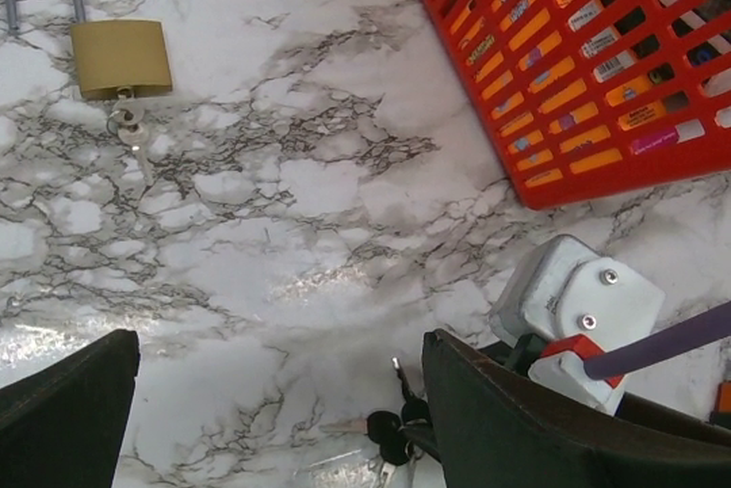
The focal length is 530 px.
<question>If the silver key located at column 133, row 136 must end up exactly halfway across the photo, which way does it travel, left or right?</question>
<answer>right</answer>
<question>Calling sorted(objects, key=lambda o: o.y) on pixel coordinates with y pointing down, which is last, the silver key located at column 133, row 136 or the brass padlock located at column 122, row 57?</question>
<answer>the silver key</answer>
